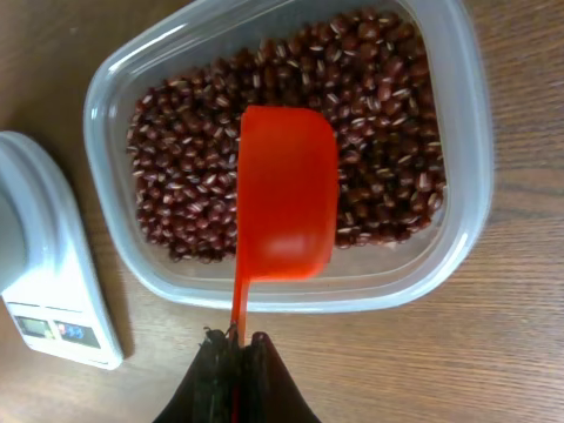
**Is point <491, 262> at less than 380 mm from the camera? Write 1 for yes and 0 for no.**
1

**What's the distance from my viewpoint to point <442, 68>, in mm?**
From the lens, point <442, 68> is about 105 mm away.

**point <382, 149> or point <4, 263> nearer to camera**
Comparing point <382, 149> and point <4, 263>, the smaller distance from the camera belongs to point <382, 149>.

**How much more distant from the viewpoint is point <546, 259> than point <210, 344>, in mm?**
The depth of point <546, 259> exceeds that of point <210, 344> by 89 mm.

